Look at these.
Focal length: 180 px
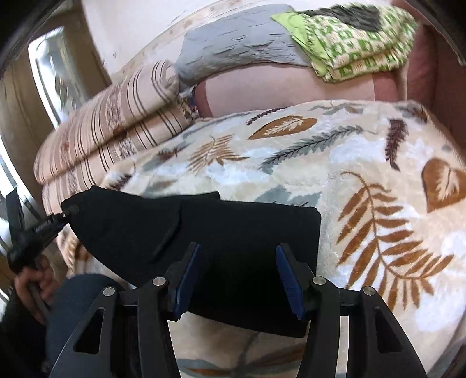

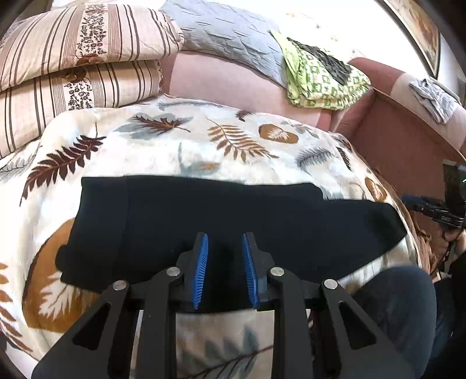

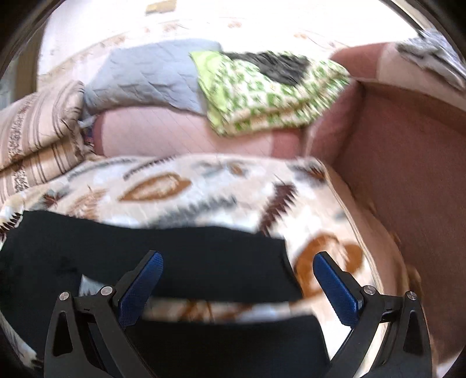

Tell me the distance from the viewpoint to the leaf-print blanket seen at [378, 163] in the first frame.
192 mm.
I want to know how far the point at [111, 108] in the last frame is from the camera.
489 mm.
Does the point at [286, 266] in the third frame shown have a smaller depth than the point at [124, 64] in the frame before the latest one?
Yes.
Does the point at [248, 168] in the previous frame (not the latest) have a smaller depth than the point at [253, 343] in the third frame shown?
No.
